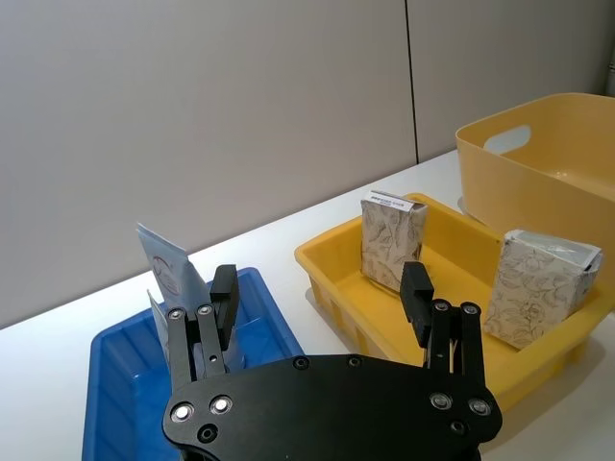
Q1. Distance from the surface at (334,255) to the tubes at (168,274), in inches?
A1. Around 8.1 inches

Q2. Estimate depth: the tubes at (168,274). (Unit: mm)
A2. Around 306 millimetres

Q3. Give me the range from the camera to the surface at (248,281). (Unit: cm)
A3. Around 42.1 centimetres

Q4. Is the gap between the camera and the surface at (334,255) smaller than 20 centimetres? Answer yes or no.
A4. No

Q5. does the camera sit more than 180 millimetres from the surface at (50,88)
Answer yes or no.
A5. Yes

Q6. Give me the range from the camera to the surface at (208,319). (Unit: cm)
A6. Around 15.1 centimetres

